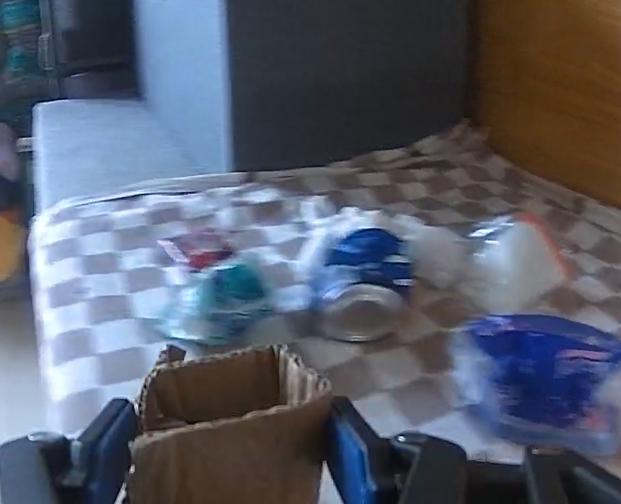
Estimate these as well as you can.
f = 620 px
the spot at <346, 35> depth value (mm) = 718
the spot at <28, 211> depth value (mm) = 1480
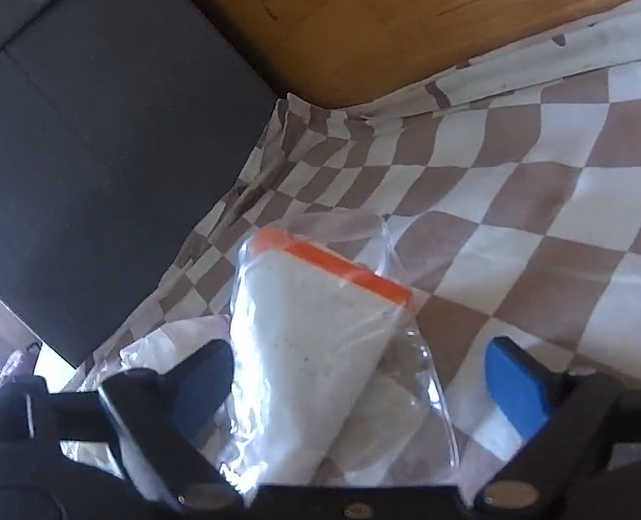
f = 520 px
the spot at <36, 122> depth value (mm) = 424
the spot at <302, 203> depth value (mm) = 420
